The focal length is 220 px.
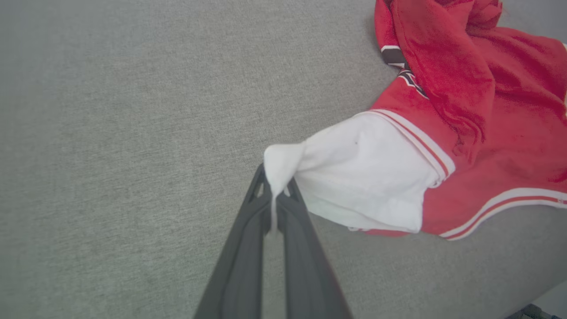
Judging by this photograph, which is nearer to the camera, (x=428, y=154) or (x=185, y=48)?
(x=428, y=154)

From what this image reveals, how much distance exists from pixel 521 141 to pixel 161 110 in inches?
12.93

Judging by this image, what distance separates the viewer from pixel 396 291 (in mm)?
158

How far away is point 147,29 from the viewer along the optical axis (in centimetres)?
22.2

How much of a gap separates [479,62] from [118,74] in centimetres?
31.2

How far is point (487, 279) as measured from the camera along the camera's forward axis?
16.6 cm

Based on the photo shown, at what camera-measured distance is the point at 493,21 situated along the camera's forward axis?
20.9cm

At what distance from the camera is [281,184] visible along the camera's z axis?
0.086 metres

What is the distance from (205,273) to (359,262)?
4.40 inches

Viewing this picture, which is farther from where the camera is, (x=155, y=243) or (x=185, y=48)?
(x=185, y=48)

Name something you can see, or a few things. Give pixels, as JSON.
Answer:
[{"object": "garment", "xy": [487, 133]}]

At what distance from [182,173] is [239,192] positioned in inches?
1.81

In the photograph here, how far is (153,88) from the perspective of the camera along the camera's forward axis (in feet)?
0.625

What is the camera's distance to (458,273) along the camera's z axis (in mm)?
166

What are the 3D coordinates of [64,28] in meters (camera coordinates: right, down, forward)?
(-0.237, -0.136, 0.221)

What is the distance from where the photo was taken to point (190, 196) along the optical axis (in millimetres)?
160

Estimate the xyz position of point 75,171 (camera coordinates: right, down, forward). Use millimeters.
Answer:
(-158, 14, 160)
